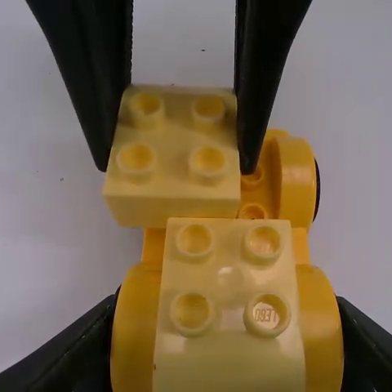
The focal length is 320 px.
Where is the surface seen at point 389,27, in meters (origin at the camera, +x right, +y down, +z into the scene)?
(0.122, -0.107, 0.192)

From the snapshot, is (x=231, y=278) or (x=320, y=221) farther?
(x=320, y=221)

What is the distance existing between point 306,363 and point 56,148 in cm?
12.9

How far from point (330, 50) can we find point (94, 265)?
0.171 m

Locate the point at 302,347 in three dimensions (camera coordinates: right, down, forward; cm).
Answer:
(2.4, 3.4, 6.8)

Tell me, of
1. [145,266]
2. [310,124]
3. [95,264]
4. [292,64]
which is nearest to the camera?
[145,266]

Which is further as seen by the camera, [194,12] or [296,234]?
[194,12]

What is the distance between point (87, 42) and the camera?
0.222 feet

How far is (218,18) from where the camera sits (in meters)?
0.195

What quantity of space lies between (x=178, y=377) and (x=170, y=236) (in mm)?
31

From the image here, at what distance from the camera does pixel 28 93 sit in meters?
0.163

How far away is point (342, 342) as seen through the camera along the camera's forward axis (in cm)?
7.4

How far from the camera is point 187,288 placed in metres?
0.073

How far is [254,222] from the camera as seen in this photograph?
0.080 meters

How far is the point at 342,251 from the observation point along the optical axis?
11.9 centimetres

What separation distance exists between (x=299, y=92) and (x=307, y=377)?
0.443 feet

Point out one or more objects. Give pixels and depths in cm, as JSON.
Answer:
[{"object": "orange-yellow plastic taxi chassis", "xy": [141, 327], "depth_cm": 7.5}]

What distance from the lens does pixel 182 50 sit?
18.0 centimetres
